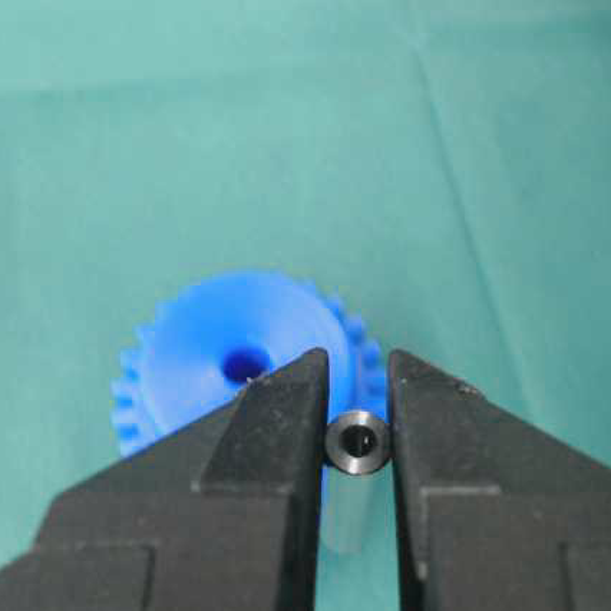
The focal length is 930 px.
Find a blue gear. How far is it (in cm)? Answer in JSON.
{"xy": [235, 327], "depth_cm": 26.3}
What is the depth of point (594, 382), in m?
0.305
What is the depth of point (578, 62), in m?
0.377
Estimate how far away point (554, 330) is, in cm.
31.4
